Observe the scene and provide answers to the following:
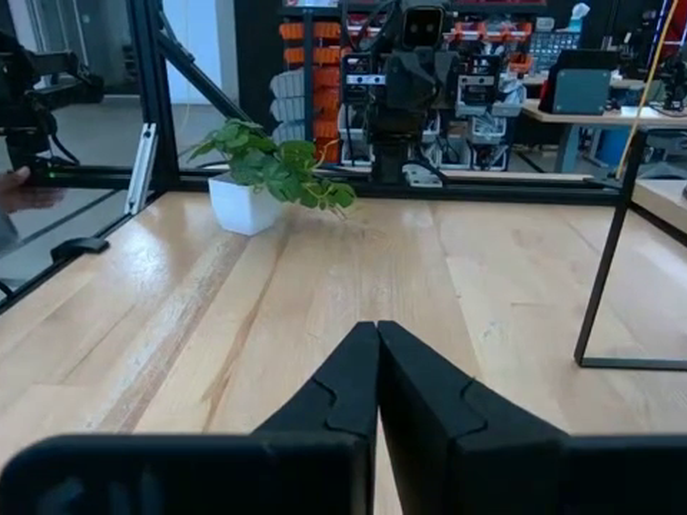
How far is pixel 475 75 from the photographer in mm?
546

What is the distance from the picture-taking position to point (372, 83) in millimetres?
545

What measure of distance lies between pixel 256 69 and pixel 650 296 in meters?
3.750

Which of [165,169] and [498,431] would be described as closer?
[498,431]

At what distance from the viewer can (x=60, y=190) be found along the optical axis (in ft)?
2.497

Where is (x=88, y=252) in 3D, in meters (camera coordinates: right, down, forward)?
(-0.303, -0.006, 0.537)

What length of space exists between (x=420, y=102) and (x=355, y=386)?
1.570ft

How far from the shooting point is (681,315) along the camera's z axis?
17.05 inches

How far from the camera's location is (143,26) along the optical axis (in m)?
0.643

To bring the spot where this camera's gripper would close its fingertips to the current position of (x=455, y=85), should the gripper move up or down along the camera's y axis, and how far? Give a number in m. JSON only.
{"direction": "up", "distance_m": 0.215}

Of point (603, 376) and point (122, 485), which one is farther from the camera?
point (603, 376)

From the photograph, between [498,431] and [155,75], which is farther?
[155,75]

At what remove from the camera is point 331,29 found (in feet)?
8.634

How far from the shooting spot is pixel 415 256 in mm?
541

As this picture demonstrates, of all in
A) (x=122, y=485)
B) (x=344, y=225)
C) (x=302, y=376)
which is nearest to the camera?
(x=122, y=485)

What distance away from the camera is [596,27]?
4462mm

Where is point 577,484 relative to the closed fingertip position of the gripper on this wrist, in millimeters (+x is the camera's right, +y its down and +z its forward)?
(10, -2, -74)

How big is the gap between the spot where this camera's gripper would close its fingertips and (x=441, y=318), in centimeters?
32.5

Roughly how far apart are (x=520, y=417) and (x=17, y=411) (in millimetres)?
353

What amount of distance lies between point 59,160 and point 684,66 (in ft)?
9.188

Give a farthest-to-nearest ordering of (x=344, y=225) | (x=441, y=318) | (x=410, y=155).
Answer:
(x=410, y=155)
(x=344, y=225)
(x=441, y=318)

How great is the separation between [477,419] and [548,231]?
62.0cm

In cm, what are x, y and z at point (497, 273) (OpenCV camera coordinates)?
(16.6, 1.8, 50.5)

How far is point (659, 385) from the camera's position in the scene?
0.344 metres

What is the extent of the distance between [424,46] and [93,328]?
0.462m

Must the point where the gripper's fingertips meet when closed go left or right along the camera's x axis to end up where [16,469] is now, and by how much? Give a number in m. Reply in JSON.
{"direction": "left", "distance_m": 0.032}

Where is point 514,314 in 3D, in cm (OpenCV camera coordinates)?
(15.8, 5.3, 43.2)
